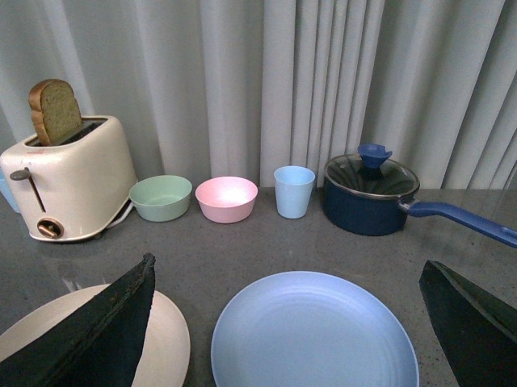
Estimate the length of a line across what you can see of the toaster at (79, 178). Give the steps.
True span ~ 20.9 cm
Edges: (16, 202), (131, 160)
Apparent span = sqrt((131 - 16)**2 + (202 - 160)**2) = 122 px
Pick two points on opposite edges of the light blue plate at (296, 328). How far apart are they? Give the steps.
True span ~ 22.1 cm
Edges: (215, 329), (403, 329)
Apparent span = 403 - 215 = 188 px
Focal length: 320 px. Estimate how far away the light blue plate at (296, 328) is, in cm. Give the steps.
Depth = focal length * true span / apparent span = 320 * 22.1 / 188 = 37.6 cm
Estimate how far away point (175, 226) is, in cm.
58.7
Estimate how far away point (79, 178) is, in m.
0.490
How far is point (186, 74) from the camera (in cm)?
61.0
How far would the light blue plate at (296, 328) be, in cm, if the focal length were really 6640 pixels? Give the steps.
Depth = focal length * true span / apparent span = 6640 * 22.1 / 188 = 780.6 cm
